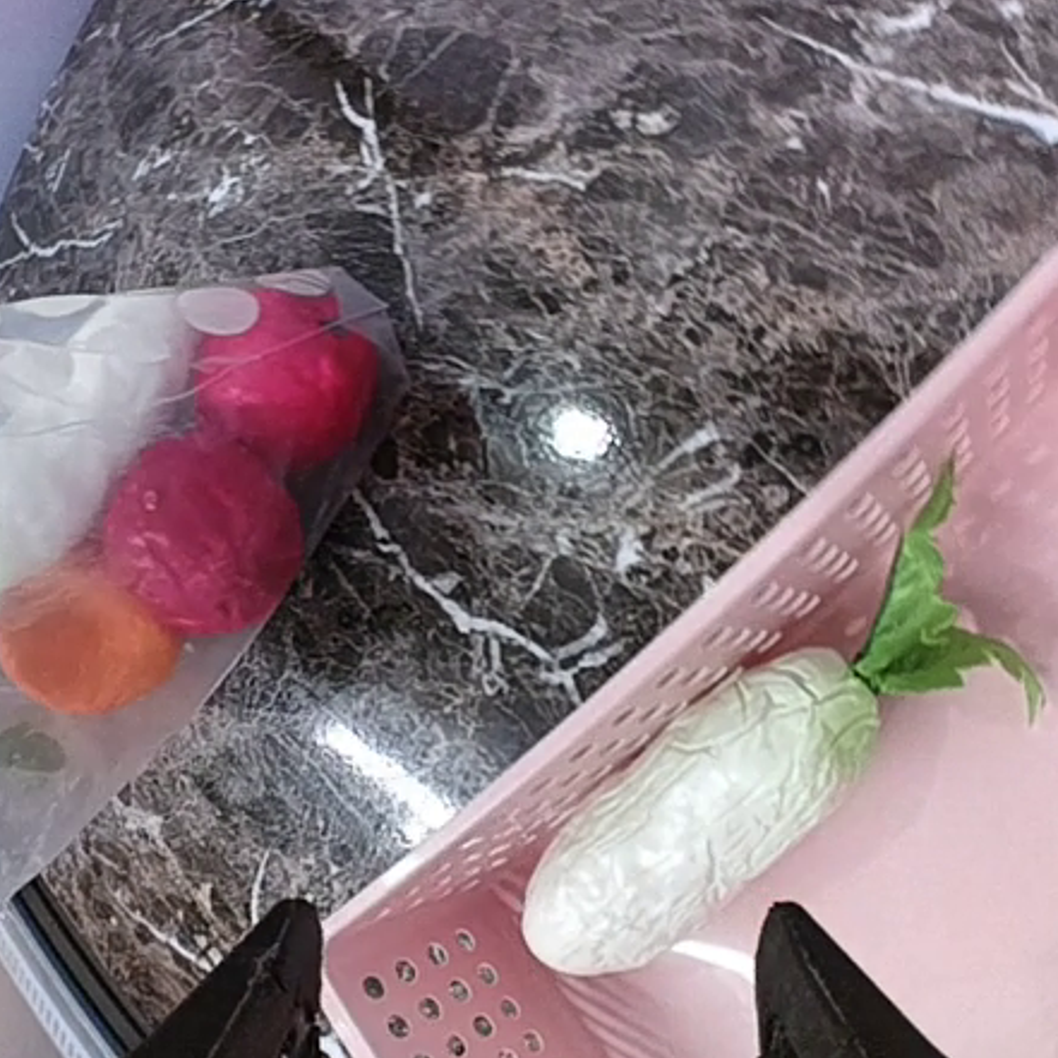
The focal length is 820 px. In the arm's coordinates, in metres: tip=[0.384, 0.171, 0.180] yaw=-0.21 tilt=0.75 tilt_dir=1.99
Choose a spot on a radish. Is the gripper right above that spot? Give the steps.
Radish: at (754, 766)
Going straight down, the gripper lands at: (765, 792)
Offset right in the picture ≈ -0.003 m
Offset up in the picture ≈ 0.006 m
Picture right, in the arm's axes = (cos(yaw), sin(yaw)) = (cos(-0.21), sin(-0.21)) = (0.978, -0.208)
Picture up, in the arm's axes = (-sin(yaw), cos(yaw)) = (0.208, 0.978)
Move = offset right × picture right + offset up × picture up = -0.003 × (0.978, -0.208) + 0.006 × (0.208, 0.978) = (-0.002, 0.006) m
Target = tip + move = (0.384, 0.171) + (-0.002, 0.006) = (0.382, 0.177) m
Length of the move = √((-0.002)² + 0.006²) = 0.006 m
Lined up (within 0.02 m)? 0.006 < 0.02, so yes
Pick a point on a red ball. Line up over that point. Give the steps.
Red ball: at (205, 533)
Going straight down, the gripper lands at: (765, 792)
Offset right in the picture ≈ -0.167 m
Offset up in the picture ≈ 0.072 m
Picture right, in the arm's axes = (cos(yaw), sin(yaw)) = (cos(-0.21), sin(-0.21)) = (0.978, -0.208)
Picture up, in the arm's axes = (-sin(yaw), cos(yaw)) = (0.208, 0.978)
Move = offset right × picture right + offset up × picture up = -0.167 × (0.978, -0.208) + 0.072 × (0.208, 0.978) = (-0.148, 0.105) m
Target = tip + move = (0.384, 0.171) + (-0.148, 0.105) = (0.236, 0.276) m
Length of the move = √((-0.148)² + 0.105²) = 0.181 m
Already lined up (within 0.02 m)? 0.181 ≥ 0.02, so no
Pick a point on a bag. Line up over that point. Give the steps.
Bag: at (61, 497)
Going straight down, the gripper lands at: (765, 792)
Offset right in the picture ≈ -0.190 m
Offset up in the picture ≈ 0.080 m
Picture right, in the arm's axes = (cos(yaw), sin(yaw)) = (cos(-0.21), sin(-0.21)) = (0.978, -0.208)
Picture up, in the arm's axes = (-sin(yaw), cos(yaw)) = (0.208, 0.978)
Move = offset right × picture right + offset up × picture up = -0.190 × (0.978, -0.208) + 0.080 × (0.208, 0.978) = (-0.169, 0.118) m
Target = tip + move = (0.384, 0.171) + (-0.169, 0.118) = (0.215, 0.289) m
Length of the move = √((-0.169)² + 0.118²) = 0.206 m
Already lined up (within 0.02 m)? 0.206 ≥ 0.02, so no
